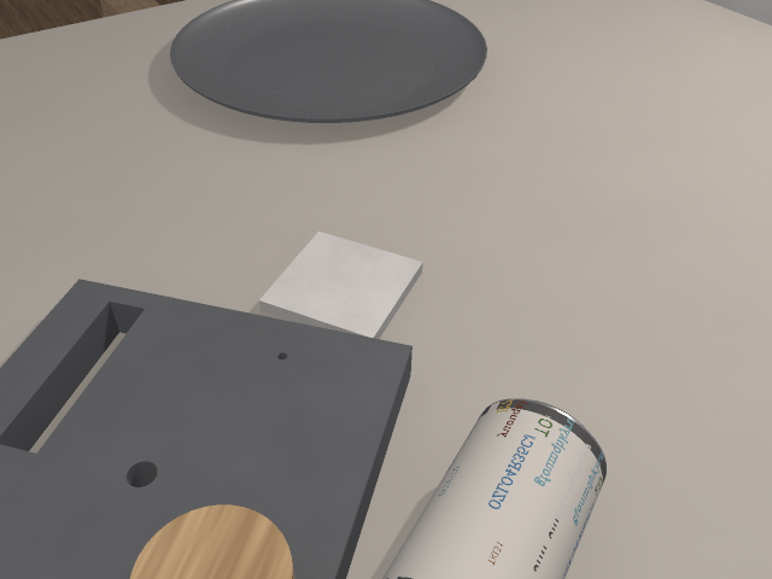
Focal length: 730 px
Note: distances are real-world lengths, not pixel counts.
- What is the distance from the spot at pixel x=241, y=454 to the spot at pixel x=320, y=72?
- about 38.2 cm
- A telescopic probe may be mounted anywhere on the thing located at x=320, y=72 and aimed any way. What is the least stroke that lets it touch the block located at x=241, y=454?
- about 18.9 cm
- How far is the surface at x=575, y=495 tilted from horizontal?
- about 50°
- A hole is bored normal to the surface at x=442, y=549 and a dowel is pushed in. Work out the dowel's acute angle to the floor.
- about 68°
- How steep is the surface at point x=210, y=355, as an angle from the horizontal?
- about 0°
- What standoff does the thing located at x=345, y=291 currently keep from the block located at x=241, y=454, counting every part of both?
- about 1.2 cm
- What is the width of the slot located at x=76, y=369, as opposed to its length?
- about 1.9 cm
